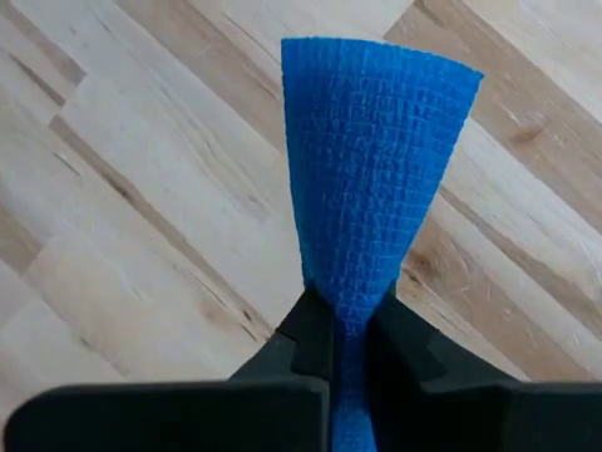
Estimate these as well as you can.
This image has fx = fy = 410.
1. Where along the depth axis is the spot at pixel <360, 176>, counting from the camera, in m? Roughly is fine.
0.08 m
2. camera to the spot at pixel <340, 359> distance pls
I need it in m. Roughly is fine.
0.08 m
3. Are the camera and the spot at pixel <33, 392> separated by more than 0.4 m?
no
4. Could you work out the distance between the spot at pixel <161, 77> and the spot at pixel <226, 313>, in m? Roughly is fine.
0.15 m
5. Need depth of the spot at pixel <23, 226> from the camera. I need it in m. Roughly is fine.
0.27 m
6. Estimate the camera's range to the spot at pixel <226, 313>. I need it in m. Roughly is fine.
0.25 m
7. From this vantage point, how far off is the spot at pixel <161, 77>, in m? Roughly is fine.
0.25 m
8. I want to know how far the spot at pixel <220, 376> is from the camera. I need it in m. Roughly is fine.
0.26 m
